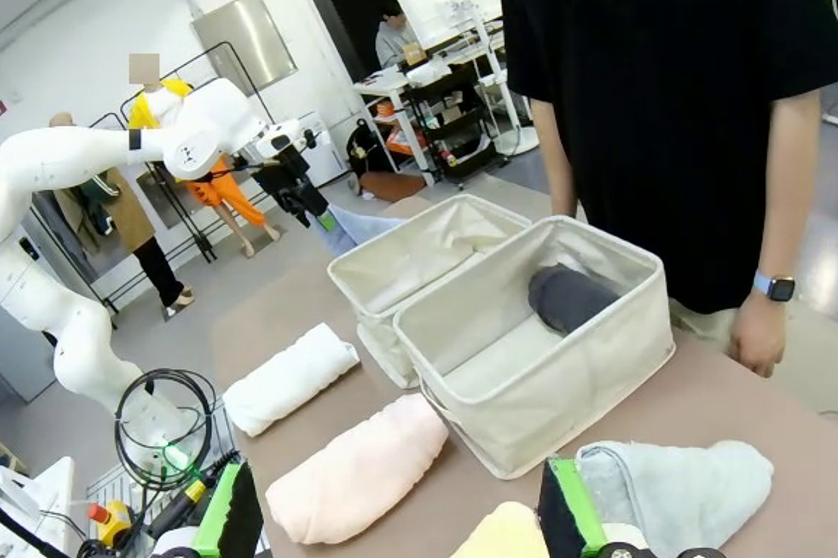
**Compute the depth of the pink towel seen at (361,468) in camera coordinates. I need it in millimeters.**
Roughly 586 mm from the viewpoint.

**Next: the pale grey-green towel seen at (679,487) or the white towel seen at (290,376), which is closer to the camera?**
The pale grey-green towel is the nearer one.

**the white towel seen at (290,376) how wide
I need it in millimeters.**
Something like 88 mm.

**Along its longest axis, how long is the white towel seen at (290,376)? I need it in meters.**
Best guess, 0.219 m.

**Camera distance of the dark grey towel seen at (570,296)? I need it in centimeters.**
Estimated at 65.1 cm.

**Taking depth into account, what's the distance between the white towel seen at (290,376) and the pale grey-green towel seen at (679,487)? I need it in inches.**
Approximately 23.1 in.

